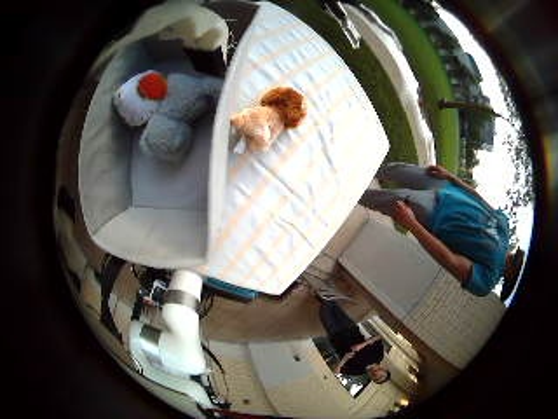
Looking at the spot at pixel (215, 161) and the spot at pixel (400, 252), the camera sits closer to the spot at pixel (215, 161).
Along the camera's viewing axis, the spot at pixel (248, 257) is 32 centimeters out.
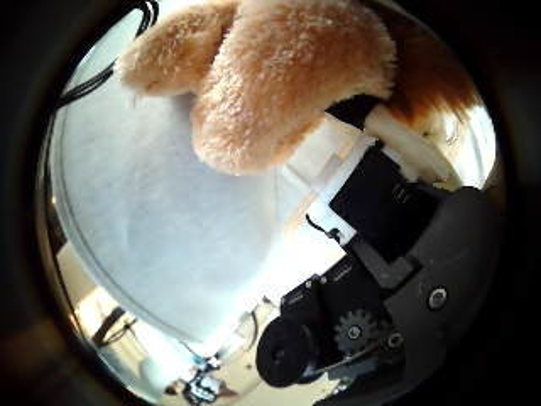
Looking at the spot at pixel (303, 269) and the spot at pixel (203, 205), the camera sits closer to the spot at pixel (203, 205).
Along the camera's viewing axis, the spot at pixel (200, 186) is 7 centimeters out.
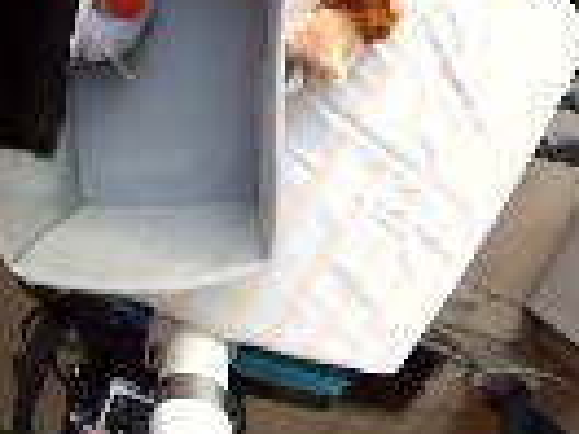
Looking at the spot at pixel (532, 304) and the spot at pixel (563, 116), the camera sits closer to the spot at pixel (563, 116).
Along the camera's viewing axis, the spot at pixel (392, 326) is 50 centimeters out.
